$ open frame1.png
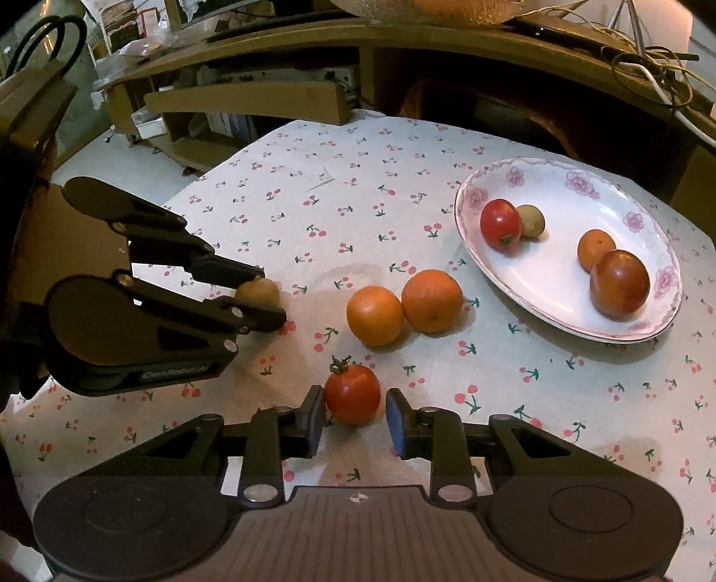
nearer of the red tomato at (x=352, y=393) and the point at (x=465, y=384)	red tomato at (x=352, y=393)
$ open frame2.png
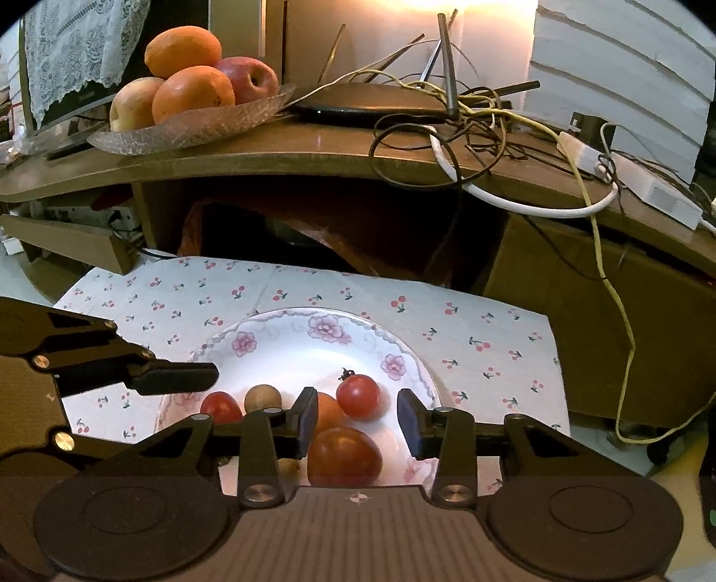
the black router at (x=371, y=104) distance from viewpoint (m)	0.311
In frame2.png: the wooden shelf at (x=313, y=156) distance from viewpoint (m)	0.238
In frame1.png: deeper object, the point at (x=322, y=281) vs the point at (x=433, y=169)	point at (x=433, y=169)
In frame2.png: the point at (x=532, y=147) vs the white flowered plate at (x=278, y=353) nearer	white flowered plate at (x=278, y=353)
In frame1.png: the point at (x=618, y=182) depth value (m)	0.245
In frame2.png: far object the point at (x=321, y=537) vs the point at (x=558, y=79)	point at (x=558, y=79)
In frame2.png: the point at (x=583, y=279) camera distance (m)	0.250
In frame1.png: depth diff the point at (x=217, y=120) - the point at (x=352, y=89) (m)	0.305
